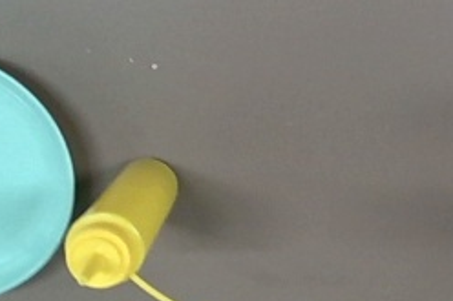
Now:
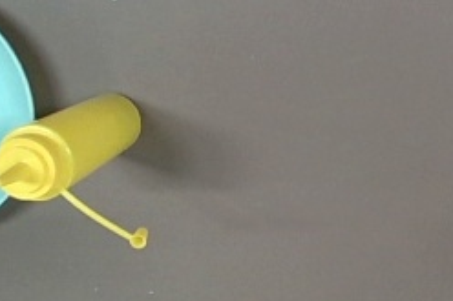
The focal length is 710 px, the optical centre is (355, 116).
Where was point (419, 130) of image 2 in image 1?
[446, 192]
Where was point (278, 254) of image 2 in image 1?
out of view
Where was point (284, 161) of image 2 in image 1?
[317, 222]
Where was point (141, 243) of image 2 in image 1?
out of view
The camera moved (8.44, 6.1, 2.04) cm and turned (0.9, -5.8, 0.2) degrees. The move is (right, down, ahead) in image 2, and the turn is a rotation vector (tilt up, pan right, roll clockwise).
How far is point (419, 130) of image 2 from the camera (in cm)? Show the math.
Same point in image 1: (446, 192)
Lens distortion: small
Without the rotation = (446, 192) rotated by (-0.9, 5.8, -0.2) degrees = (521, 204)
Shift in x = 521 - 419 = 102 px
Pixels from centre = 521 - 355 = 166 px
Depth = (focal length × move right - pixels from centre × move ahead) / shift = (710 × 8.44 - 166 × 2.04) / 102 = (5992.4 - 338.64) / 102 = 5653.76 / 102 = 55.4 cm
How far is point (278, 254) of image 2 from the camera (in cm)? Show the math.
Same point in image 1: out of view, so can't triangulate
Estimated depth ≈ 57.9 cm
